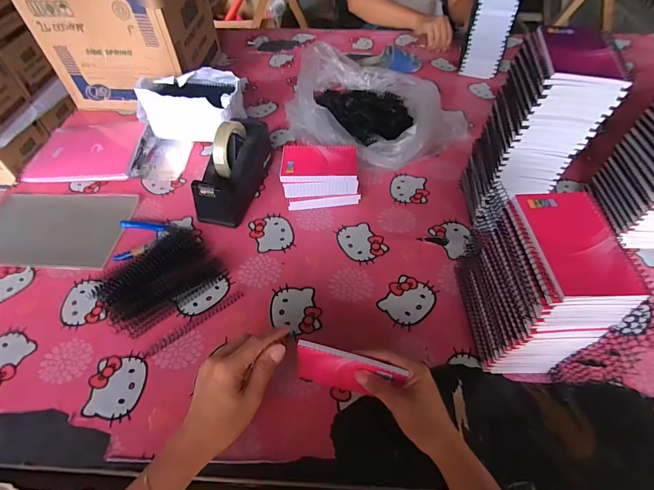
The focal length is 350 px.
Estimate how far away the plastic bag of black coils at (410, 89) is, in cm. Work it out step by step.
Endpoints: (296, 80), (466, 138)
True size ≈ 38.3 cm
Size in pixels = √((466 − 296)² + (138 − 80)²) = 180 px
Distance from the camera = focal length × true size ÷ size in pixels = 350 × 38.3 ÷ 180 = 74.5 cm
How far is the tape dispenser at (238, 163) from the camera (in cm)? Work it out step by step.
Endpoints: (257, 119), (207, 223)
True size ≈ 20.7 cm
Size in pixels = √((257 − 207)² + (223 − 119)²) = 115 px
Distance from the camera = focal length × true size ÷ size in pixels = 350 × 20.7 ÷ 115 = 63.0 cm
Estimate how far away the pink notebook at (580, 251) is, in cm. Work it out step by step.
Endpoints: (514, 198), (647, 294)
True size ≈ 16.4 cm
Size in pixels = √((647 − 514)² + (294 − 198)²) = 164 px
Distance from the camera = focal length × true size ÷ size in pixels = 350 × 16.4 ÷ 164 = 35.0 cm
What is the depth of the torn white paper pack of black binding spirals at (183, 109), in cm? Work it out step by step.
Endpoints: (137, 113), (246, 114)
True size ≈ 23.1 cm
Size in pixels = √((246 − 137)² + (114 − 113)²) = 109 px
Distance from the camera = focal length × true size ÷ size in pixels = 350 × 23.1 ÷ 109 = 74.2 cm
